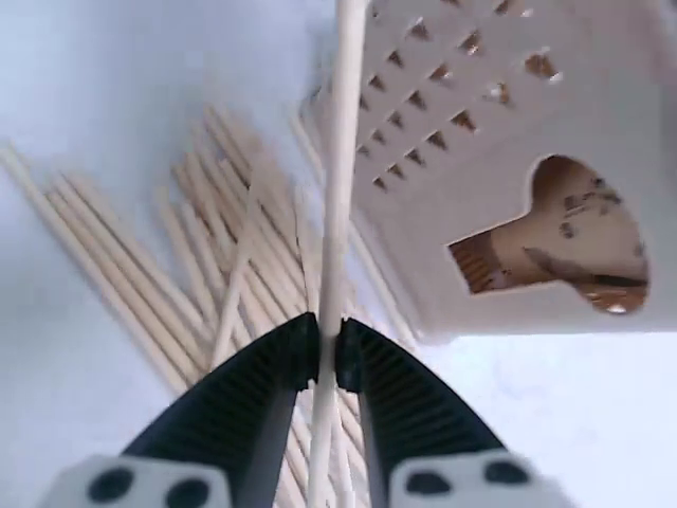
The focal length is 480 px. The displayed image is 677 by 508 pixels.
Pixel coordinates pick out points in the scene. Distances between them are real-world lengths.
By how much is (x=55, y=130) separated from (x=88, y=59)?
0.035m

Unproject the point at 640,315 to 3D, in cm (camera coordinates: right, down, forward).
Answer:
(8.3, 1.8, 13.7)

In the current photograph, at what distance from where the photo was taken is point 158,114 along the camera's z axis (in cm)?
21.1

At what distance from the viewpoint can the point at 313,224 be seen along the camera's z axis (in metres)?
0.226

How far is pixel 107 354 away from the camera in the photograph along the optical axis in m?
0.188

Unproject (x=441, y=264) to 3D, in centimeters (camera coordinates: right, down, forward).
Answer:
(3.9, 0.4, 20.1)

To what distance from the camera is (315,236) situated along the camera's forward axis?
225 mm

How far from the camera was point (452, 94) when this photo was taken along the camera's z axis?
153 millimetres

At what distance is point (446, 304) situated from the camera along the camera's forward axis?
212 mm

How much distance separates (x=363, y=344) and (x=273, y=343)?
0.073 feet

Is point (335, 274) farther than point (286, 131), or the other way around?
point (286, 131)

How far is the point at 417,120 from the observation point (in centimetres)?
17.1

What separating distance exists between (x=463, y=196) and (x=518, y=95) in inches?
1.71

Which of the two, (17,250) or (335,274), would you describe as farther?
(17,250)

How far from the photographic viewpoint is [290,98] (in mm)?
235

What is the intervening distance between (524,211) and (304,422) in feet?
0.417

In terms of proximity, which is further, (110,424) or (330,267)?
(110,424)

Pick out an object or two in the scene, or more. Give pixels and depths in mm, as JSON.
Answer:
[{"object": "basket", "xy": [497, 116], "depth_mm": 143}, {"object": "single chopstick", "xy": [341, 159], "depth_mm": 119}]
